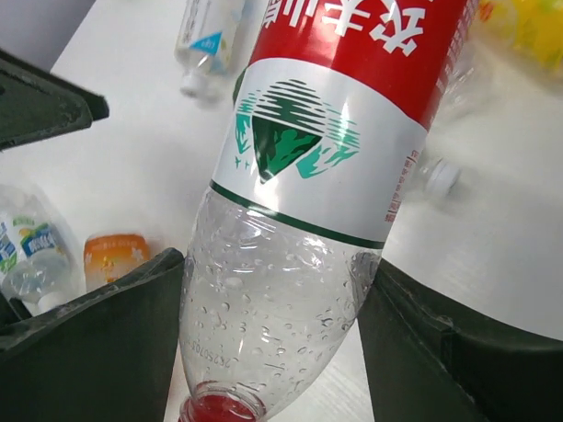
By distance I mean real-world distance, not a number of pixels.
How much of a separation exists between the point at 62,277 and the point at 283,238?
450mm

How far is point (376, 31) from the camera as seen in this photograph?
0.316 feet

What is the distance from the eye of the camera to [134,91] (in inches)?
20.42

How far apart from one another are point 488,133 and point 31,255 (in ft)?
1.610

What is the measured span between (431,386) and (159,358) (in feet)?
0.244

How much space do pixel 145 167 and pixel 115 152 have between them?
0.059 metres

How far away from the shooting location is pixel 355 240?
10.8cm

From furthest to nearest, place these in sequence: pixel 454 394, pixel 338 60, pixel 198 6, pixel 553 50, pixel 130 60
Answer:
pixel 130 60, pixel 198 6, pixel 553 50, pixel 338 60, pixel 454 394

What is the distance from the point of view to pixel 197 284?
11.8cm

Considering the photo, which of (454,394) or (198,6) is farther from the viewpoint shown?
(198,6)

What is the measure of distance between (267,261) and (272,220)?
0.011 meters

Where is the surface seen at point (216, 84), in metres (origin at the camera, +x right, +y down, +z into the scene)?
(-0.077, -0.152, 0.471)

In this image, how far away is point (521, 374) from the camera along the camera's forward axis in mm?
48

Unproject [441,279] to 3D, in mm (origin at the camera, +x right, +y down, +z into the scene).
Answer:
(135, 58, 337)

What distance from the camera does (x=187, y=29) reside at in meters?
0.424

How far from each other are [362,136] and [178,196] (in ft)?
1.250

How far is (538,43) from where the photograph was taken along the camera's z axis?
0.300 meters

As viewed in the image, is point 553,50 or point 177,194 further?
point 177,194

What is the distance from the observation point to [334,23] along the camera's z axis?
0.319 ft

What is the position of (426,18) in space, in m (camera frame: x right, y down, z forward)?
(0.036, -0.048, 0.098)

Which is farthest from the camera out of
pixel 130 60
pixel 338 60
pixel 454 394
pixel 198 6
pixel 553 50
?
pixel 130 60

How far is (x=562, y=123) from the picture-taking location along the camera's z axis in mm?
327

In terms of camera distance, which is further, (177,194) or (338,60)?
(177,194)
